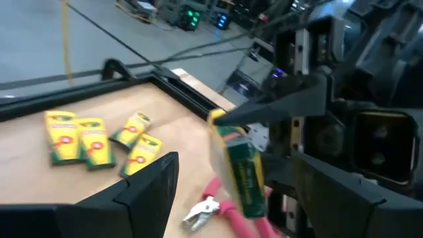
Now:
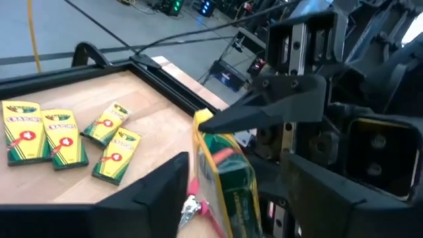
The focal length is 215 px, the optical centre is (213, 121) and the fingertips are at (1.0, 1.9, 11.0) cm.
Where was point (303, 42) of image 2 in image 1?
[305, 46]
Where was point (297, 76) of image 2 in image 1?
[302, 75]
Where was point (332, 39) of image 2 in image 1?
[331, 41]
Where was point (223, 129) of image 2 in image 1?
[233, 121]
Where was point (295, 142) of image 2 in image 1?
[303, 137]
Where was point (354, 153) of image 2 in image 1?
[361, 144]
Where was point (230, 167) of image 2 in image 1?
[236, 142]
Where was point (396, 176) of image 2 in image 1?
[397, 164]
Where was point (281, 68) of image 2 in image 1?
[287, 70]
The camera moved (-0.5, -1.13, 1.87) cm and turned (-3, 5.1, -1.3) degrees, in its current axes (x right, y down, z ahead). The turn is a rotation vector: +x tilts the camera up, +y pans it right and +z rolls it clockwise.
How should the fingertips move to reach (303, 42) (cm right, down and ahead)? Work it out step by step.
Same point in image 1: (305, 46)
Lens distortion: small
With the camera's turn undone = (305, 46) rotated by (3, -5.1, 1.3) degrees = (286, 38)
Shift in x = 286 − 303 = -17 px
Pixels from centre = 286 − 213 = 73 px
Depth = (focal length × move right − pixels from centre × move ahead) / shift = (215 × (-0.5) − 73 × 1.87) / (-17) = (-107.5 − 136.51) / (-17) = -244.01 / (-17) = 14.4 cm
Right of the camera = (x − centre x) × depth / focal length = (303 − 213) × 14.4 / 215 = 6.0 cm
Down from the camera = (y − centre y) × depth / focal length = (42 − 121) × 14.4 / 215 = -5.3 cm
From the fingertips = (right, down, depth) − fingertips = (6.0, -5.3, 14.4) − (1.0, 1.9, 11.0) = (5.0, -7.2, 3.4) cm
Would closing now pinch that exact spot? no
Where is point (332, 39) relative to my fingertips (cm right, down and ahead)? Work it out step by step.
Same point in image 1: (331, 41)
Lens distortion: small
With the camera's turn undone = (331, 41) rotated by (3, -5.1, 1.3) degrees = (311, 34)
Shift in x = 311 − 332 = -21 px
Pixels from centre = 311 − 213 = 98 px
Depth = (focal length × move right − pixels from centre × move ahead) / shift = (215 × (-0.5) − 98 × 1.87) / (-21) = (-107.5 − 183.26) / (-21) = -290.76 / (-21) = 13.8 cm
Right of the camera = (x − centre x) × depth / focal length = (332 − 213) × 13.8 / 215 = 7.6 cm
Down from the camera = (y − centre y) × depth / focal length = (39 − 121) × 13.8 / 215 = -5.3 cm
From the fingertips = (right, down, depth) − fingertips = (7.6, -5.3, 13.8) − (1.0, 1.9, 11.0) = (6.6, -7.2, 2.8) cm
Would closing now pinch that exact spot? no
